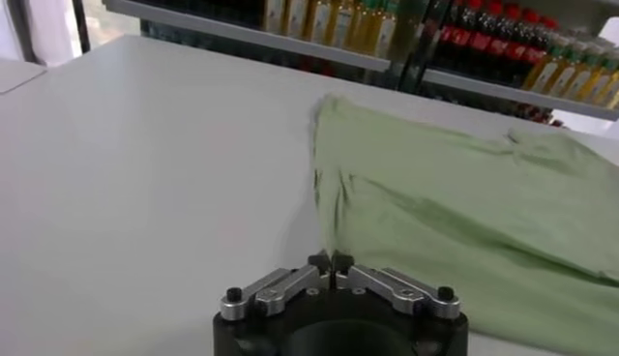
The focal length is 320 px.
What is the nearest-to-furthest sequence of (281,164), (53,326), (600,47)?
(53,326) < (281,164) < (600,47)

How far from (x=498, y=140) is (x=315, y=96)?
300 millimetres

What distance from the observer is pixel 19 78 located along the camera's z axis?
13.23 inches

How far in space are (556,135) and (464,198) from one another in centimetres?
35.2

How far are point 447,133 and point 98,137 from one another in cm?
43.8

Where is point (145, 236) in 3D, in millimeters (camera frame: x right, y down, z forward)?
(-113, 37, 219)

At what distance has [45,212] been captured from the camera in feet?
0.709

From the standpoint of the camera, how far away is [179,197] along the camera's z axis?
0.839ft

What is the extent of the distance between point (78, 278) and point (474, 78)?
4.097ft

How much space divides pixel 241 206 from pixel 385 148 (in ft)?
0.678

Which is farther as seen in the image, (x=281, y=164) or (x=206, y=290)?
(x=281, y=164)

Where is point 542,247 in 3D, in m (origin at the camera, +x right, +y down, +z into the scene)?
(0.220, 0.060, 0.299)

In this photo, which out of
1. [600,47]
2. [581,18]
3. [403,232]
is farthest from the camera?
[581,18]

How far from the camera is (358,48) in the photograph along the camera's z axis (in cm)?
104.8

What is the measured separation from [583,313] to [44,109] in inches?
19.72

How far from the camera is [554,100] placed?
1165 millimetres

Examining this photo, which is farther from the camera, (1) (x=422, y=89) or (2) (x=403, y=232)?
(1) (x=422, y=89)

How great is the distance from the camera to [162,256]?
21.0 centimetres

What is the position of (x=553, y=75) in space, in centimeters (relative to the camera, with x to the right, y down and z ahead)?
(88.3, -38.7, 114.2)

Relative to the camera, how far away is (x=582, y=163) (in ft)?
1.634

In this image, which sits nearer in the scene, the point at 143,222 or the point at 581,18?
the point at 143,222

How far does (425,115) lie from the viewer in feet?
1.725

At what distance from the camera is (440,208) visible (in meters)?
0.311
